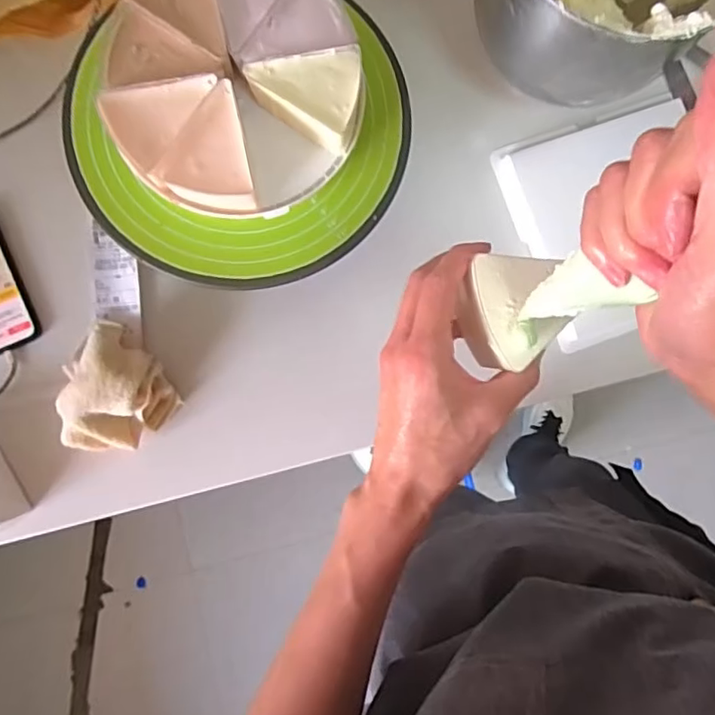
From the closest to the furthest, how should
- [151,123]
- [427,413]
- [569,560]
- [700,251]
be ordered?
[700,251] → [427,413] → [569,560] → [151,123]

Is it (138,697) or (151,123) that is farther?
(138,697)

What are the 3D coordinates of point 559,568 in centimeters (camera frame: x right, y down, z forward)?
(13.4, 13.8, 38.1)

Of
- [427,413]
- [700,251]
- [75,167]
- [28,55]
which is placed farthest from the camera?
[28,55]

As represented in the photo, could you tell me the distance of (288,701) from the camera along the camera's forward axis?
31.6 cm

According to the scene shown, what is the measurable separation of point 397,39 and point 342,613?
2.046 feet

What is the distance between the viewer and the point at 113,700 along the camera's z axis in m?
1.379

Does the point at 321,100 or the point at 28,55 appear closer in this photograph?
the point at 321,100

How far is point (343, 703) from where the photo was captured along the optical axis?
324mm

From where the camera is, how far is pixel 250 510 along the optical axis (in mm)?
1361

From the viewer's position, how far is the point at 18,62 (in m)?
0.717

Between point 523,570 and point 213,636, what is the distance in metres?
1.202

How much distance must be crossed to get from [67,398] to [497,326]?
415mm

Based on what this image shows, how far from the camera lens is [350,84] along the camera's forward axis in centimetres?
43.2

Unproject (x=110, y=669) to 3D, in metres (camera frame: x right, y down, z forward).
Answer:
(-0.550, 0.696, 1.366)

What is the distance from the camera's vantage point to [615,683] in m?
0.275

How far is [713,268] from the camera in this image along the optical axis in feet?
0.625

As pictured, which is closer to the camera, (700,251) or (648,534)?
(700,251)

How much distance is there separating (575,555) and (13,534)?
531 millimetres

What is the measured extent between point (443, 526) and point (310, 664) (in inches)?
8.07

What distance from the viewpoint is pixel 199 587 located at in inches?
54.61

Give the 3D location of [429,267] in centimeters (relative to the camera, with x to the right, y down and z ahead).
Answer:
(4.4, -5.4, 33.8)

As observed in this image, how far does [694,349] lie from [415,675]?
9.40 inches
